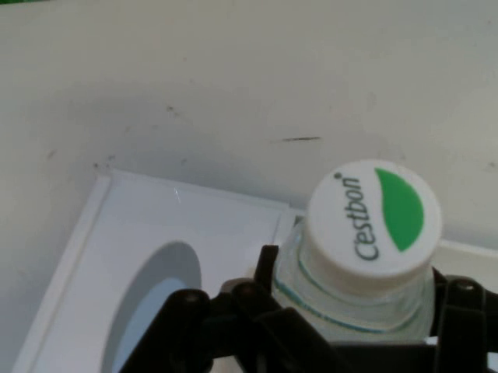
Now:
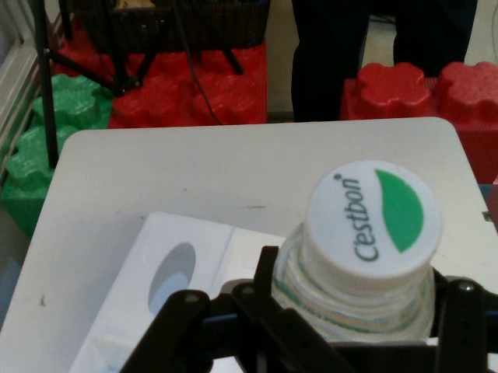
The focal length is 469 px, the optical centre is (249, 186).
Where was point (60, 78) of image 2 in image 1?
out of view
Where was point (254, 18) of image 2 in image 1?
out of view
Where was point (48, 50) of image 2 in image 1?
out of view
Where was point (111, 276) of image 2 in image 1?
[42, 282]
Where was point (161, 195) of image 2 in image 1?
[129, 121]
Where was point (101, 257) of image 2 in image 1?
[23, 245]
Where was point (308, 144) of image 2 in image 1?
[388, 16]
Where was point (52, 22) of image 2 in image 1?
out of view
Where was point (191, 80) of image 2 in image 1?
out of view
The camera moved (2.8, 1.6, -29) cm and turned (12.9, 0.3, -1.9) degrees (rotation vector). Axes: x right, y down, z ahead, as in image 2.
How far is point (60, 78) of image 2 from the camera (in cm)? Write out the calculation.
Match in image 1: out of view, so can't triangulate
Estimated depth ~ 93.7 cm
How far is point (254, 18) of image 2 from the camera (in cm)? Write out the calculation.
Match in image 1: out of view, so can't triangulate
Estimated depth ~ 93.5 cm
